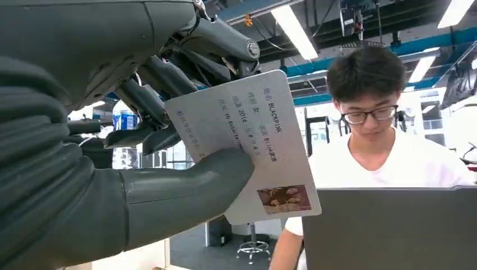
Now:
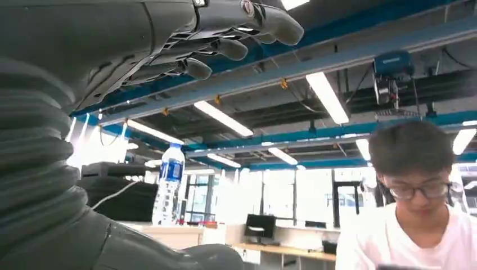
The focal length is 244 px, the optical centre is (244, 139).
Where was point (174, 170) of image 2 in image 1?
[127, 122]
